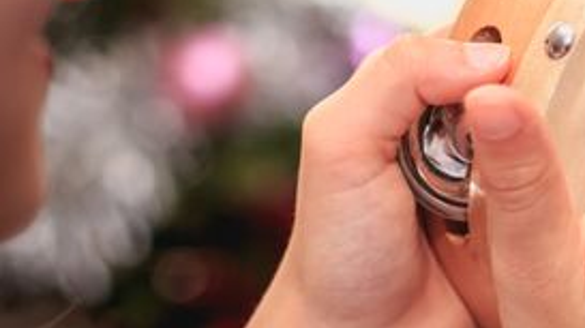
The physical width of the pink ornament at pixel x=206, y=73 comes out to 5 cm.
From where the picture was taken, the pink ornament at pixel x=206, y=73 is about 128 cm away.
